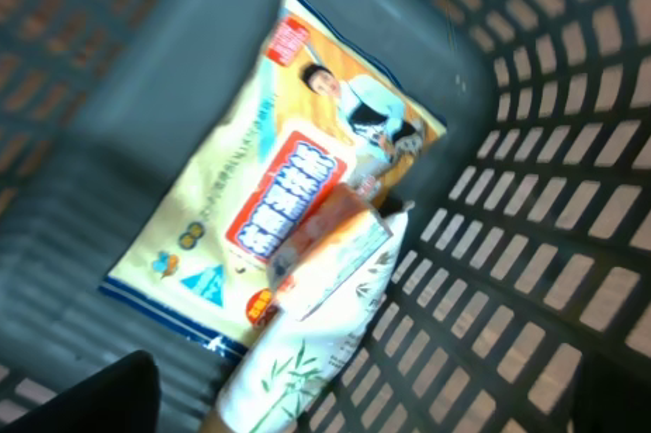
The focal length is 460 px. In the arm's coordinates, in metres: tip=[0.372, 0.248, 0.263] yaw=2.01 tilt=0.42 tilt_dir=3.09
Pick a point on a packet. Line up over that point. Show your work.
Packet: pixel (322, 128)
Spot straight below the gripper: (291, 245)
Offset right in the picture: about 0.020 m
Offset up in the picture: about 0.070 m
Picture right, in the arm's axes = (cos(yaw), sin(yaw)) = (cos(2.01), sin(2.01)) = (-0.425, 0.905)
Picture up, in the arm's axes = (-sin(yaw), cos(yaw)) = (-0.905, -0.425)
Move = offset right * picture right + offset up * picture up = 0.020 * (-0.425, 0.905) + 0.070 * (-0.905, -0.425) = (-0.072, -0.012) m
Target = tip + move = (0.372, 0.248) + (-0.072, -0.012) = (0.300, 0.236) m
Distance to move = sqrt((-0.072)^2 + (-0.012)^2) = 0.073 m
Lined up already (within 0.02 m)? 0.073 >= 0.02, so no
